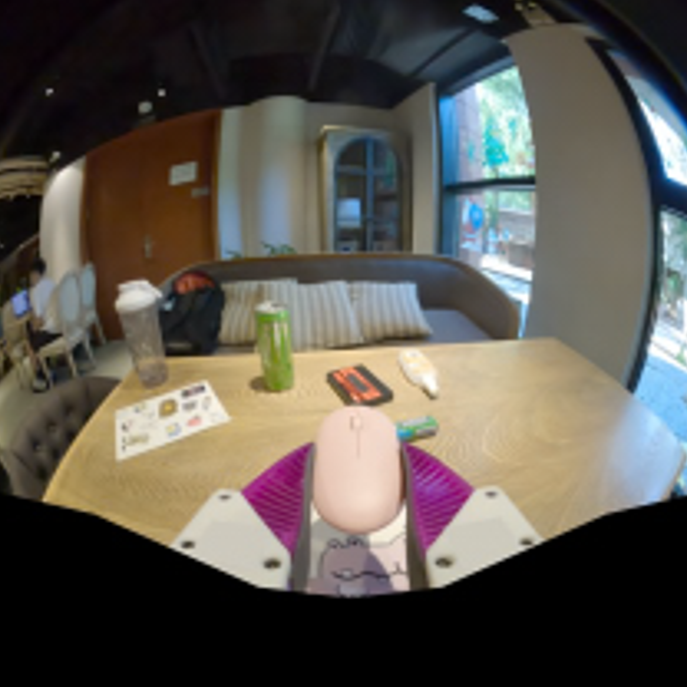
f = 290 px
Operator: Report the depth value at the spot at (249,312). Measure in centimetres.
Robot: roughly 132.0 cm
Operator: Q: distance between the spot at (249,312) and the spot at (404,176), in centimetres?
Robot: roughly 215.5 cm
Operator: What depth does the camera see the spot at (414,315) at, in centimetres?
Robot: roughly 128.9 cm
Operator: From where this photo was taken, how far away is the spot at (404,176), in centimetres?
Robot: roughly 246.9 cm
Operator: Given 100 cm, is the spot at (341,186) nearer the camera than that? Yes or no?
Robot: no
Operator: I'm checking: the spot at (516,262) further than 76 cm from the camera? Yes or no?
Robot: yes
